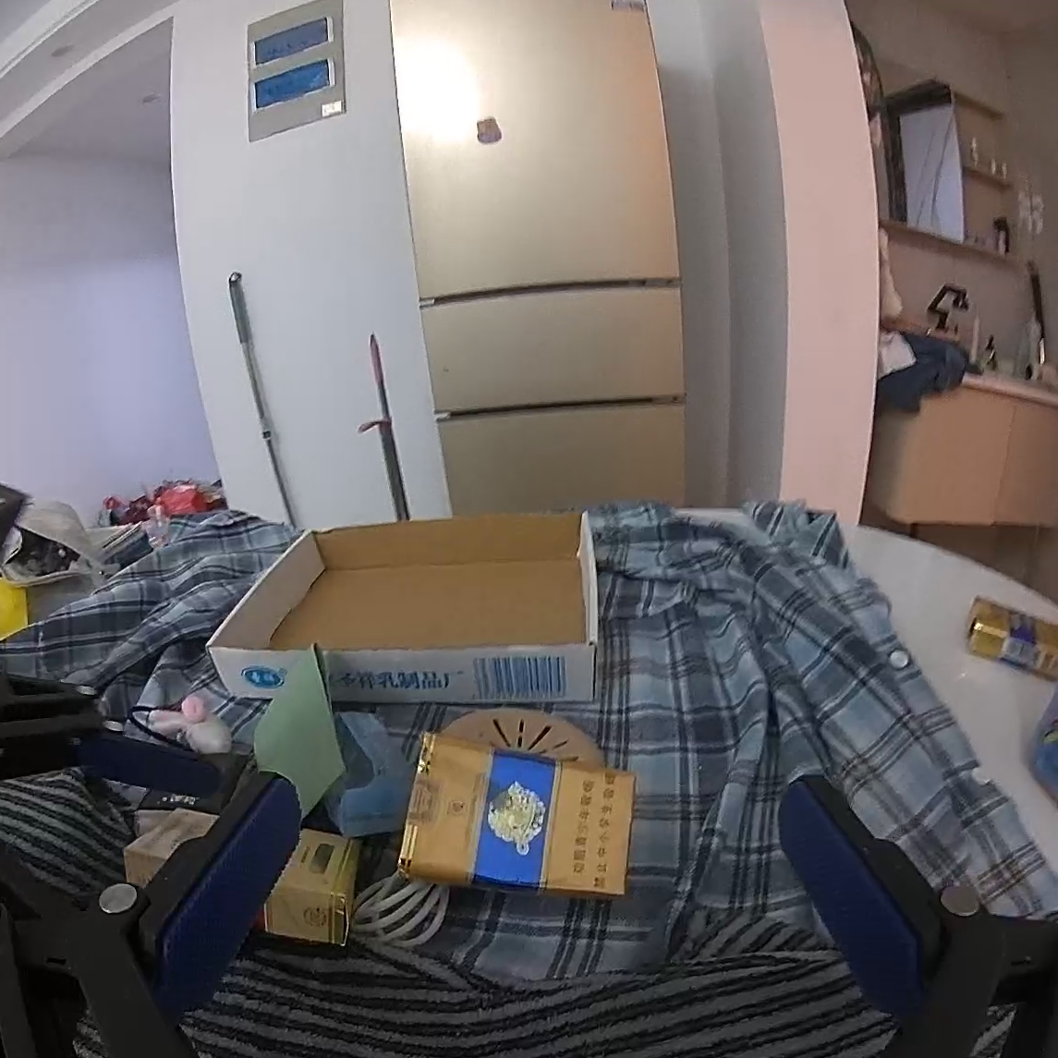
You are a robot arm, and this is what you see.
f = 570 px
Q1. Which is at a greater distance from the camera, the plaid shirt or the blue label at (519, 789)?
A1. The plaid shirt

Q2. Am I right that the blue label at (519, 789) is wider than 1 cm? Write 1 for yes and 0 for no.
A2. 1

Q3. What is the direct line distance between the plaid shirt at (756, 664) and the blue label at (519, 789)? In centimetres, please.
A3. 17.1 cm

